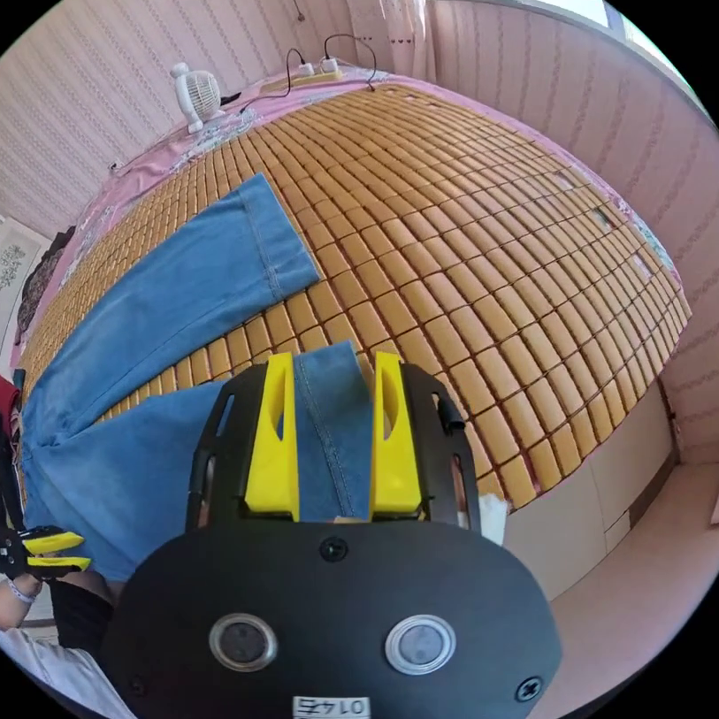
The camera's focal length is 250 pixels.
The spot at 500,264 sits 211 mm from the camera.
The distance between the camera and the spot at 446,533 comes out to 48 mm.
The spot at 532,401 sits 169 mm from the camera.
The distance between the lens and the spot at 153,187 is 462 mm.
The actual distance between the spot at 153,187 and the spot at 316,182 is close to 626 mm.
The spot at 429,168 sits 273 mm from the camera.
